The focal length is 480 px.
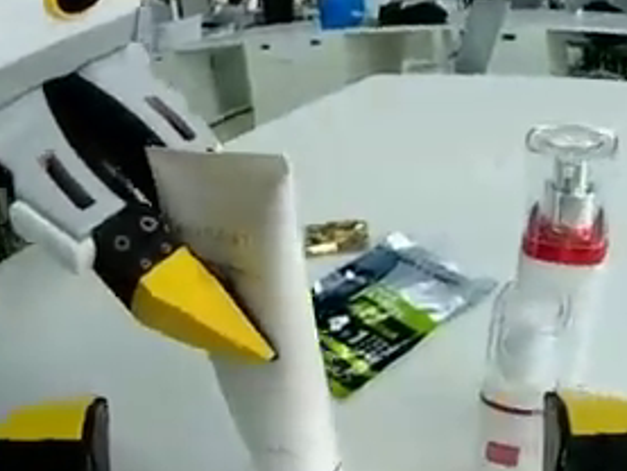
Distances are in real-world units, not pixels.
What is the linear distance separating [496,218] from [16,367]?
47.4 cm

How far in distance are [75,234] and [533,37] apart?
2.426m

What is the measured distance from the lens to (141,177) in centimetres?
17.9

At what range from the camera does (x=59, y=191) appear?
0.139 m

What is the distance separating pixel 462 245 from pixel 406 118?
45.3cm

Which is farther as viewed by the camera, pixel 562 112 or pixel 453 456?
pixel 562 112

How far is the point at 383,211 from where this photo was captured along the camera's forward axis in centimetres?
51.3

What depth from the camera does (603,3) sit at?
289.4cm

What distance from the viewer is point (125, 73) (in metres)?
0.173

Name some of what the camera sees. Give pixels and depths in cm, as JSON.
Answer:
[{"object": "white plastic tube", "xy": [265, 320], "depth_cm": 15.5}, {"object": "tall red-collared pump bottle", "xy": [553, 268], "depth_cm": 17.7}]

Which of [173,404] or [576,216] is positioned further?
[173,404]

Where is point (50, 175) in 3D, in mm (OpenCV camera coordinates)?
(-89, -18, 143)

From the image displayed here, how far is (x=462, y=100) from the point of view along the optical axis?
876 mm

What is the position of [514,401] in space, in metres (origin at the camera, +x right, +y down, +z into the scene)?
(0.074, 0.063, 0.160)

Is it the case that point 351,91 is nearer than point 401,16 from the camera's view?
Yes

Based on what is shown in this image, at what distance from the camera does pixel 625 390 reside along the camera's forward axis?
237 millimetres

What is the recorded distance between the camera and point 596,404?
0.298 feet
